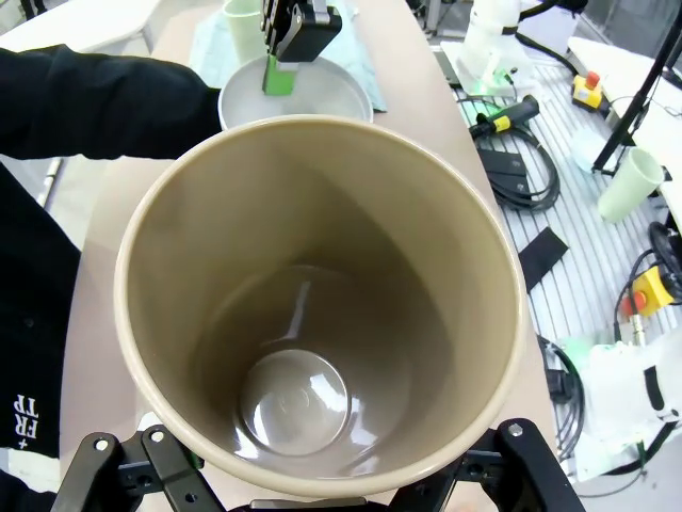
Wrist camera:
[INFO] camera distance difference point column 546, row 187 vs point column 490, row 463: 61 centimeters.
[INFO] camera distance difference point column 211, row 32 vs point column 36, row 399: 34 centimeters.
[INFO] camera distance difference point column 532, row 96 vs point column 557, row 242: 13 centimeters.
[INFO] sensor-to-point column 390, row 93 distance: 61 centimeters.
